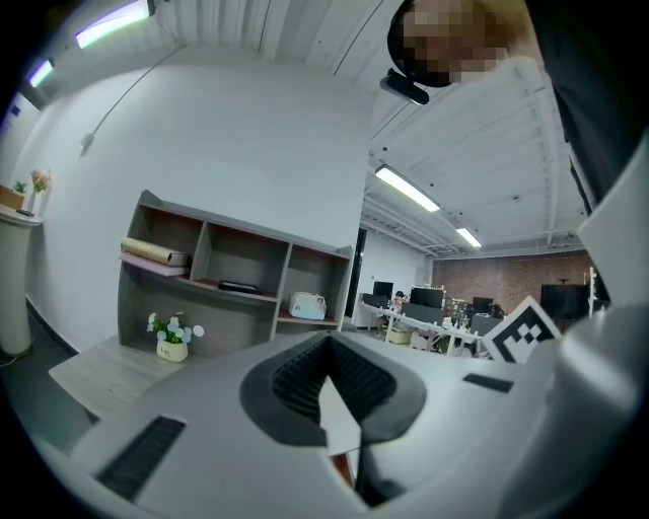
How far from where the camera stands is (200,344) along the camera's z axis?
1.560ft

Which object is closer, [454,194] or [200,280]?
[200,280]

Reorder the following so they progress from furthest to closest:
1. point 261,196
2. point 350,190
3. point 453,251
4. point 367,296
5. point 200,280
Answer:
1. point 453,251
2. point 367,296
3. point 350,190
4. point 261,196
5. point 200,280

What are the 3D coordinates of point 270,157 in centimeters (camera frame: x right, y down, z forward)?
(-26.4, -48.6, 62.1)

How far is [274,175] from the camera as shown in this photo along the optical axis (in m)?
0.628

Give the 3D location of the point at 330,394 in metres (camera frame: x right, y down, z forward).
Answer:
(0.015, 0.508, 0.467)

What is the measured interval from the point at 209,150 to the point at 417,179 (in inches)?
103.79

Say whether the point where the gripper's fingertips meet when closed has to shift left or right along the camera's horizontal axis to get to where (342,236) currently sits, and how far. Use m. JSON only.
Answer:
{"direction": "right", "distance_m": 0.072}

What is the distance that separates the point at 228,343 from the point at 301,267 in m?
0.450

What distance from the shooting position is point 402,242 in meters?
4.646

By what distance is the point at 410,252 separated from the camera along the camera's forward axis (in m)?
4.765

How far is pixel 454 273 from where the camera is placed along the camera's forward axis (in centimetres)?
435.9

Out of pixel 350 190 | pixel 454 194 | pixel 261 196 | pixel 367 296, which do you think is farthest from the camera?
pixel 367 296

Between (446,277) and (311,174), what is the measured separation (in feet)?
19.460

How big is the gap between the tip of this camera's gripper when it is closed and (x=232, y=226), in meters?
0.499

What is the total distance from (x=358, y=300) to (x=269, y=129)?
388.2 cm

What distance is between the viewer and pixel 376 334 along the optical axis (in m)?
3.564

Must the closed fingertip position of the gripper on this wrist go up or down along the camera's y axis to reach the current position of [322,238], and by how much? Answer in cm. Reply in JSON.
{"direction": "up", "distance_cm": 15.4}

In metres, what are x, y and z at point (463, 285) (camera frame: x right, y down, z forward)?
(4.487, 0.822, 3.967)

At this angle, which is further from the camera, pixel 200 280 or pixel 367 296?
pixel 367 296

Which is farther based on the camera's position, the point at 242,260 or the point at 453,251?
the point at 453,251

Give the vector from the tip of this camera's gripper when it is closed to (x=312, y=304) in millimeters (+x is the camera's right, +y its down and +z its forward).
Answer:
(-60, 121, 473)

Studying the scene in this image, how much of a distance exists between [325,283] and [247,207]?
47.3cm

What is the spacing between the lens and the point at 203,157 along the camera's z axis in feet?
1.632

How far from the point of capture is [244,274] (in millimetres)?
567

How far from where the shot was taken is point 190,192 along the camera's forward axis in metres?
0.482

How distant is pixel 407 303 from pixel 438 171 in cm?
219.3
